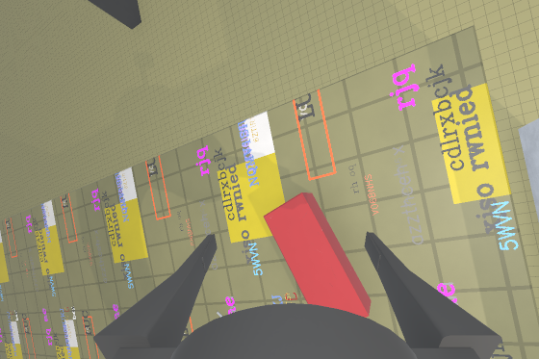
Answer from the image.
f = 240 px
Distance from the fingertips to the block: 0.072 m.
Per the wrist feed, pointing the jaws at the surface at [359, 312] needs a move down.
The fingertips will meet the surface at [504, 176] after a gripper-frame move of 0.178 m to the right, 0.027 m up and 0.057 m forward.
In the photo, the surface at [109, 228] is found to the left of the gripper.
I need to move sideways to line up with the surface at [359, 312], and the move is 0.064 m to the right.
